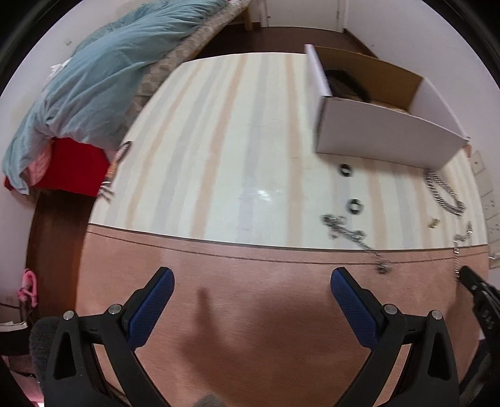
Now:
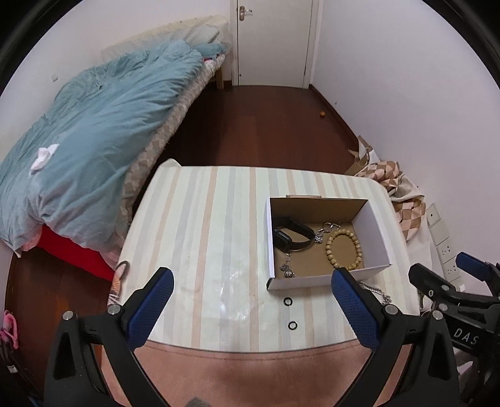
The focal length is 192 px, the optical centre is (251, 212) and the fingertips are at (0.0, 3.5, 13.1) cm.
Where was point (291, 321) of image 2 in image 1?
[353, 199]
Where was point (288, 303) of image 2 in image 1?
[347, 172]
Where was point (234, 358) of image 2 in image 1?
[260, 256]
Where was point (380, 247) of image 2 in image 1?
[447, 119]
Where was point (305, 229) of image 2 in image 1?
[361, 87]
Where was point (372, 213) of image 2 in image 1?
[432, 91]
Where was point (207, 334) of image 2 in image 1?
[219, 213]
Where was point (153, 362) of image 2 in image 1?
[136, 261]
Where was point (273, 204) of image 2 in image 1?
[320, 53]
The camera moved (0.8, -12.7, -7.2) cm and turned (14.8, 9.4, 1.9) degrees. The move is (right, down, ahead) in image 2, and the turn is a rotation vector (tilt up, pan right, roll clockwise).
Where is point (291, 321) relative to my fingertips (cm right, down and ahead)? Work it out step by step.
In image 1: (353, 199)
Lens distortion: too large to triangulate
Depth by eye ~ 24.0 cm
Right of the camera ~ 5.8 cm
Down from the camera ~ 15.5 cm
From the fingertips = (right, down, depth) - fingertips = (5.8, 15.5, 24.0) - (0.0, 3.5, 13.1) = (5.8, 12.0, 10.9) cm
Between the fingers? no
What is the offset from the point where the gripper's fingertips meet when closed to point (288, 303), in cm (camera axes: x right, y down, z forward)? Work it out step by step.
In image 1: (347, 172)
Lens distortion: too large to triangulate
Depth by eye ~ 25.6 cm
Right of the camera ~ 5.5 cm
Down from the camera ~ 13.3 cm
From the fingertips = (right, down, depth) - fingertips = (5.5, 13.3, 25.6) - (0.0, 3.5, 13.1) = (5.5, 9.8, 12.5) cm
Between the fingers? no
